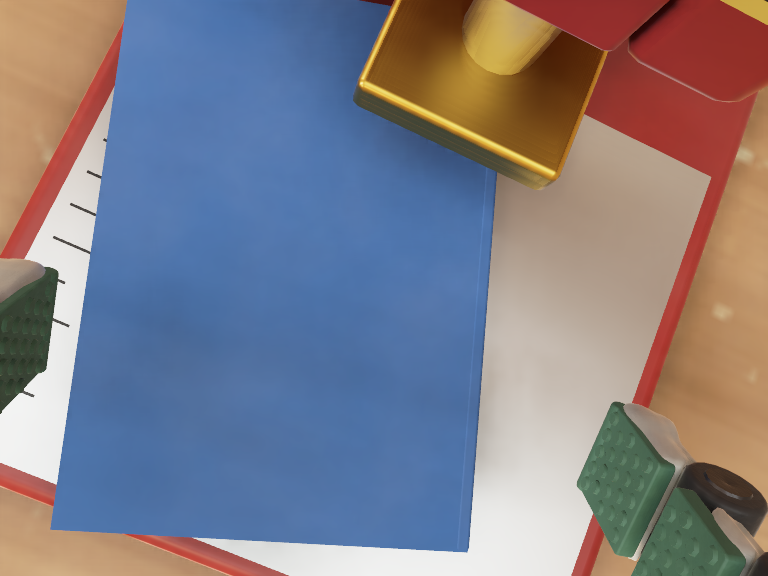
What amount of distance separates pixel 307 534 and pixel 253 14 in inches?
5.49

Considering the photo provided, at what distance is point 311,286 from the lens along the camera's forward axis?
0.187 meters

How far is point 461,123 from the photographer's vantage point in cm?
14.8

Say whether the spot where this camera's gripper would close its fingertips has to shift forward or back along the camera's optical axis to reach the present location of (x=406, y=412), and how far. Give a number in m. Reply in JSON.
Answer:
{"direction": "forward", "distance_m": 0.039}

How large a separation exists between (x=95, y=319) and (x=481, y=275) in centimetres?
10.2

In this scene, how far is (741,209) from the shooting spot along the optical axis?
244 millimetres

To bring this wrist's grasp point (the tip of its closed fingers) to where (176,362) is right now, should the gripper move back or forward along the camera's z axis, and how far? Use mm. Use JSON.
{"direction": "forward", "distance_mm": 31}

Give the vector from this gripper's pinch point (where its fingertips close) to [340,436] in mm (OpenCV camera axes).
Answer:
(-2, 19, 36)

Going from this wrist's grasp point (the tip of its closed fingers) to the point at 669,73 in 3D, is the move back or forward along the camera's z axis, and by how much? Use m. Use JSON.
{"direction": "back", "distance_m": 0.039}

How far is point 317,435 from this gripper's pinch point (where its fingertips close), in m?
0.040

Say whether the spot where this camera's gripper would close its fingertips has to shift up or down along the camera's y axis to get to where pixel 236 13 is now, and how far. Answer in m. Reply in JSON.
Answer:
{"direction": "up", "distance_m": 0.095}

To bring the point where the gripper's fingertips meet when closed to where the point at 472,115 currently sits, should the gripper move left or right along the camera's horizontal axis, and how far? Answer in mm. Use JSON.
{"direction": "right", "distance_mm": 29}

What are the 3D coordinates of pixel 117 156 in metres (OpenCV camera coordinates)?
(-0.069, -0.034, 0.182)

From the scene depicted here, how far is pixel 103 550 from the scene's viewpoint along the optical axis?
0.199 meters

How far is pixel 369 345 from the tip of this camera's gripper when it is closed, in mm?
40

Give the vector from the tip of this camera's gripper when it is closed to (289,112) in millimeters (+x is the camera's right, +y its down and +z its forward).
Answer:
(-16, -68, 43)

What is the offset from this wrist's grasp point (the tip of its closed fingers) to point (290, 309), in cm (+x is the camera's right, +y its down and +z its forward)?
(-1.5, -1.4, 3.7)

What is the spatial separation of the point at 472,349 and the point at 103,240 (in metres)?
0.101

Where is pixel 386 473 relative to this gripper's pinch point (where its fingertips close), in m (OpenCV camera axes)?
(0.010, 0.029, 0.037)

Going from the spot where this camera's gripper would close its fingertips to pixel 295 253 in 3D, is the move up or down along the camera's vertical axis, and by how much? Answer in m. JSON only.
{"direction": "up", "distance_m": 0.029}
